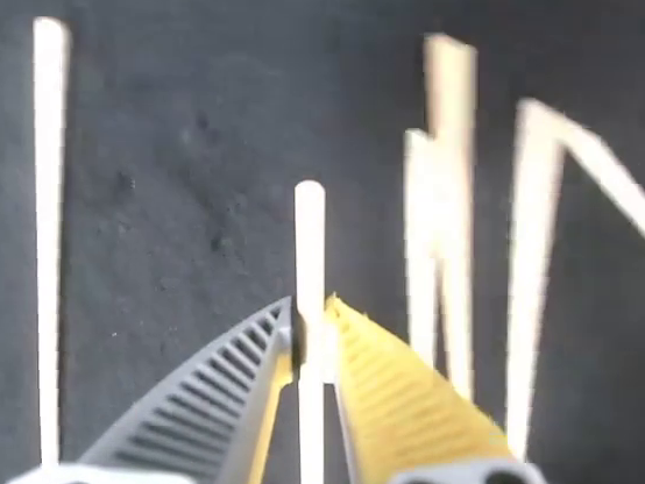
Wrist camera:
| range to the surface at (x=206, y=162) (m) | 0.16 |
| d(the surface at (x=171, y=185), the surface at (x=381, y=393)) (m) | 0.10 |
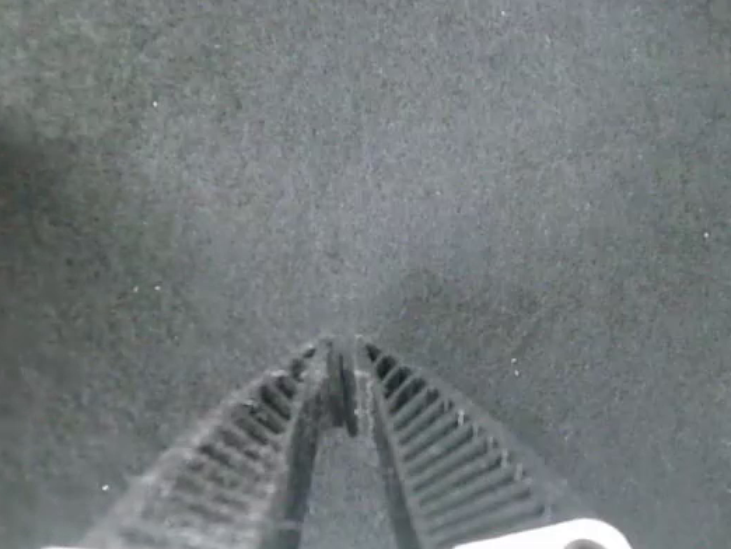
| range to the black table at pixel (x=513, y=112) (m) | 0.15 |
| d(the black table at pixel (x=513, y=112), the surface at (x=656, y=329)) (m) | 0.06 |
